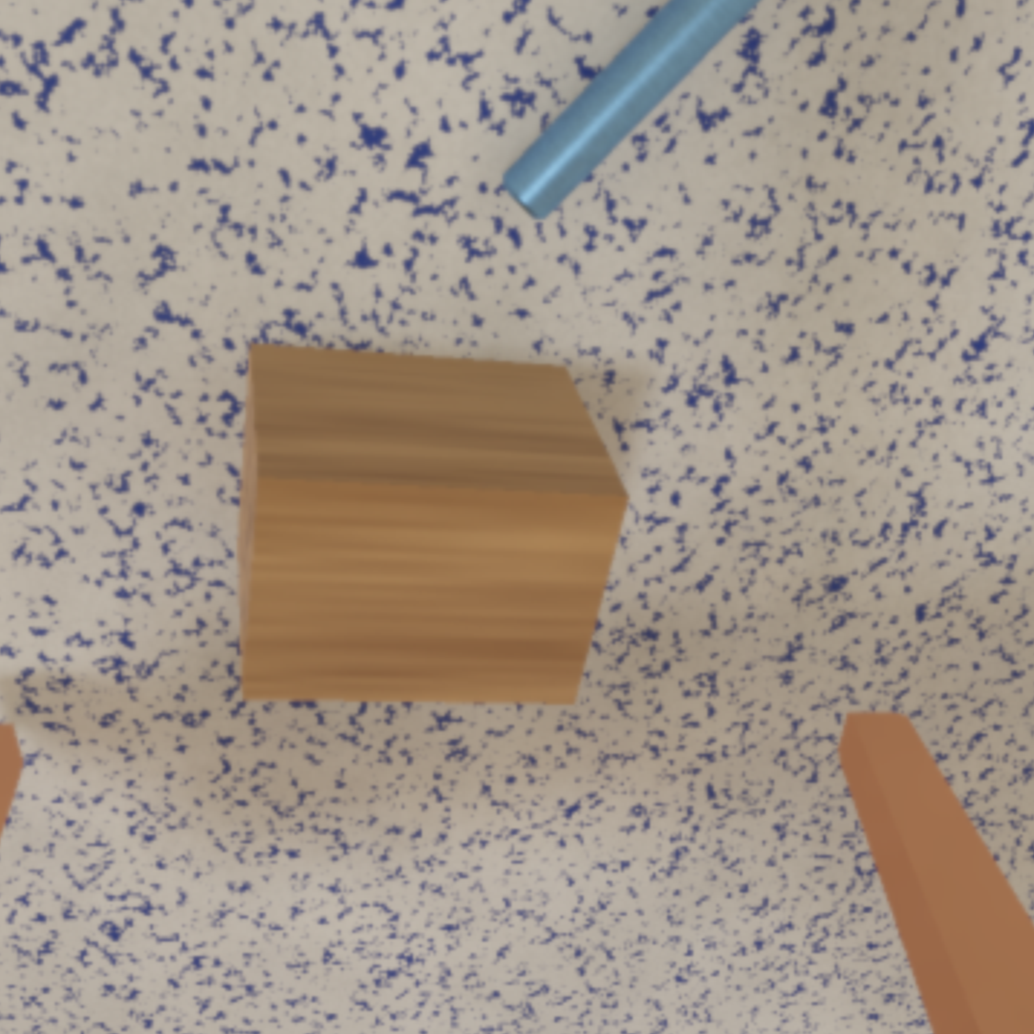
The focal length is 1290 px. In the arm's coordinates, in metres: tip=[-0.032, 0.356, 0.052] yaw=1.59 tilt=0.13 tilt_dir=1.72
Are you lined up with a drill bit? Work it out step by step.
Drill bit: pixel (657, 59)
Going straight down, the gripper lands at: (416, 655)
Error right in the picture ≈ 0.026 m
Error up in the picture ≈ 0.082 m
Picture right, in the arm's axes = (cos(yaw), sin(yaw)) = (cos(1.59), sin(1.59)) = (-0.019, 1.000)
Picture up, in the arm's axes = (-sin(yaw), cos(yaw)) = (-1.000, -0.019)
Move = error right × picture right + error up × picture up = 0.026 × (-0.019, 1.000) + 0.082 × (-1.000, -0.019) = (-0.082, 0.024) m
New position = tip + move = (-0.032, 0.356) + (-0.082, 0.024) = (-0.114, 0.380) m
Distance to move = √((-0.082)² + 0.024²) = 0.085 m
Lined up (within 0.02 m)? 0.085 ≥ 0.02, so no
